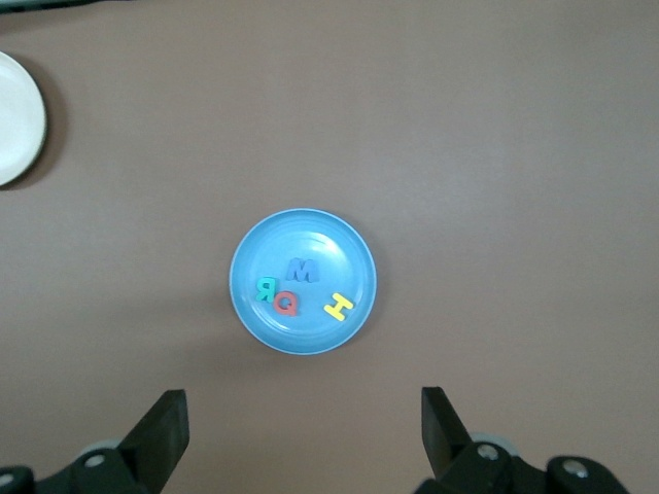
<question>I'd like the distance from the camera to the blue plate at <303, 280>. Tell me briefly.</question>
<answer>The depth of the blue plate at <303, 280> is 55.1 centimeters.</answer>
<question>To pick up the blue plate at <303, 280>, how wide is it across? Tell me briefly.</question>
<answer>The real width of the blue plate at <303, 280> is roughly 19.7 centimeters.</answer>
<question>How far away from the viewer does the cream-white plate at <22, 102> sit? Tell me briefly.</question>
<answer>From the viewpoint of this photo, the cream-white plate at <22, 102> is 56.3 centimeters away.</answer>
